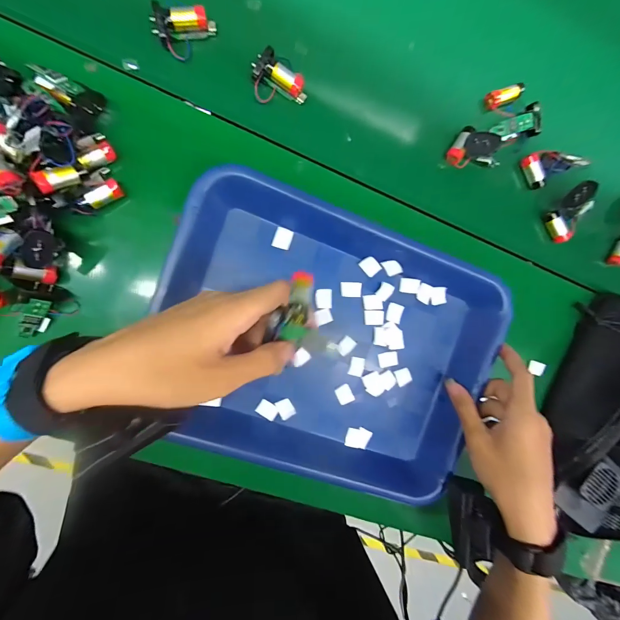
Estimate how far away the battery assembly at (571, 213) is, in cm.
33.6
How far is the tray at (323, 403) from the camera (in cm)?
31.2
